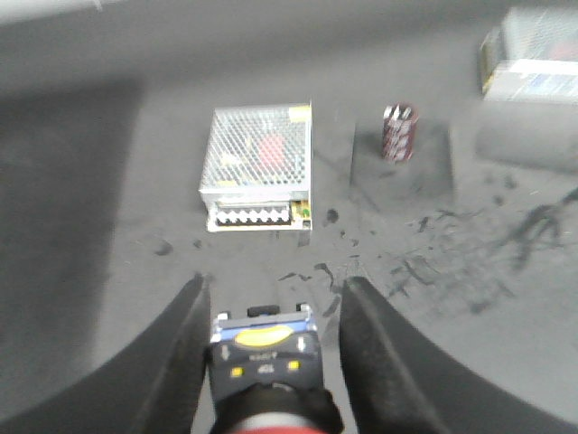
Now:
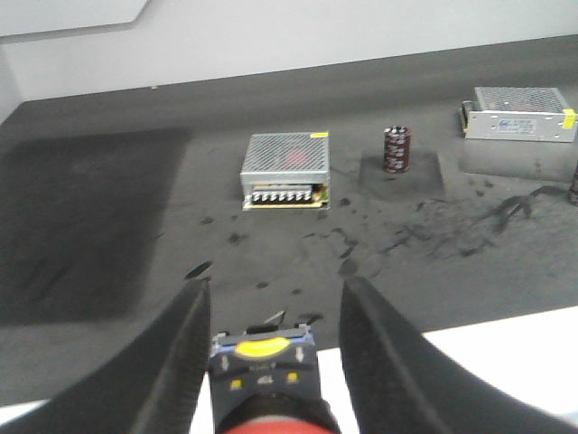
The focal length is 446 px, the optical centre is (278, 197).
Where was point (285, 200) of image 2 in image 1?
[259, 221]
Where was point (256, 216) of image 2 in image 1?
[224, 242]
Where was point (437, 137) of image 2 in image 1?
[450, 96]
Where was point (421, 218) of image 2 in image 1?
[424, 245]
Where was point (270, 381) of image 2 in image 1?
moved
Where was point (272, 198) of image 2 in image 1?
[242, 220]
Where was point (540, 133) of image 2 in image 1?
out of view
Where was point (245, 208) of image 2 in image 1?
[210, 229]
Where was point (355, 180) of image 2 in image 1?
[345, 176]
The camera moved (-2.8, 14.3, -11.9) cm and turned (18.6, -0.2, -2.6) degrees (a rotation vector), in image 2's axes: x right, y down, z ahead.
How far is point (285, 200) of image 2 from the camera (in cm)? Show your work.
Same point in image 1: (259, 221)
Lens distortion: small
Corrected for the turn = (259, 221) rotated by (-18.6, 0.2, 2.6) degrees = (255, 373)
Shift in y = 373 - 200 = 173 px
Pixels from centre = 373 - 197 = 176 px
Depth = (focal length * move down - pixels from centre * move ahead) / shift = (446 * 14.3 - 176 * (-11.9)) / 173 = (6377.8 - (-2094.4)) / 173 = 8472.2 / 173 = 49.0 cm
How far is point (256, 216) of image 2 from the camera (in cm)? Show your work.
Same point in image 1: (224, 242)
Lens distortion: small
Corrected for the turn = (224, 242) rotated by (-18.6, 0.2, 2.6) degrees = (215, 396)
Shift in y = 396 - 216 = 180 px
Pixels from centre = 396 - 197 = 199 px
Depth = (focal length * move down - pixels from centre * move ahead) / shift = (446 * 14.3 - 199 * (-11.9)) / 180 = (6377.8 - (-2368.1)) / 180 = 8745.9 / 180 = 48.6 cm
